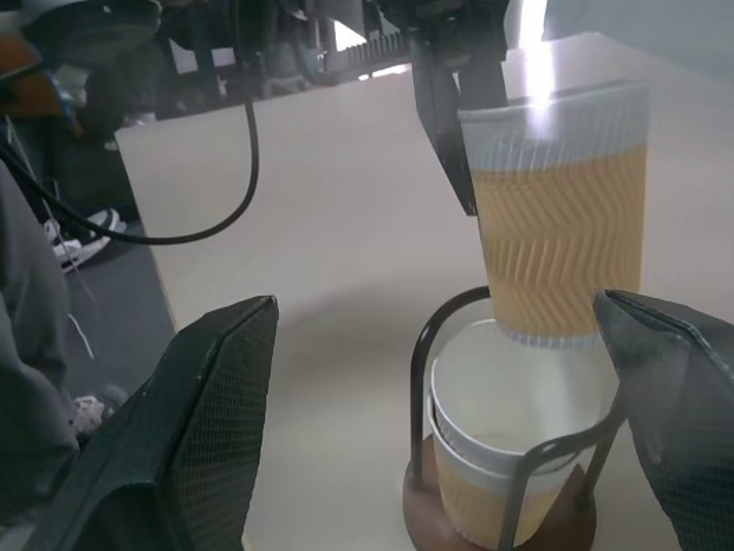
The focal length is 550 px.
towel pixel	not in frame
the point at (525, 521)/the held cup farther from lens	point at (525, 521)
depth at the point at (586, 35) (m)	0.878
